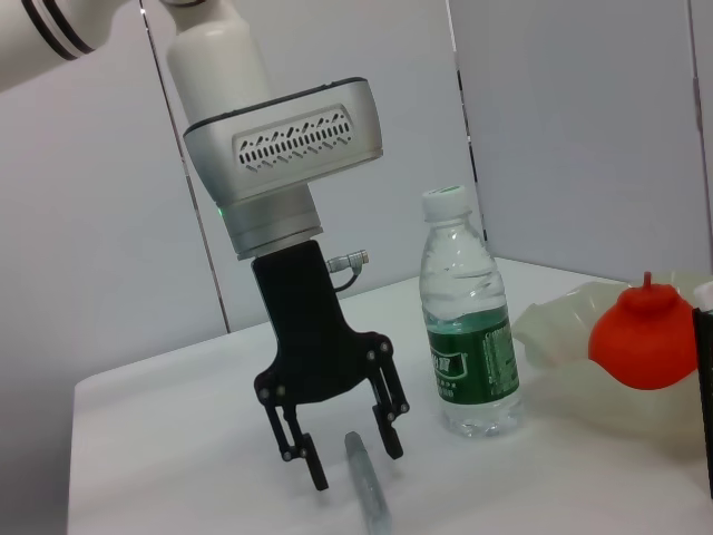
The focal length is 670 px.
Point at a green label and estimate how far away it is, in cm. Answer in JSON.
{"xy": [474, 362], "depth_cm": 47.3}
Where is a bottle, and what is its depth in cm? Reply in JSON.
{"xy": [461, 281], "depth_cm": 46.7}
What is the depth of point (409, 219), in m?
0.981
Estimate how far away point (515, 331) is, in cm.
52.6
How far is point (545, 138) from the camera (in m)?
0.832
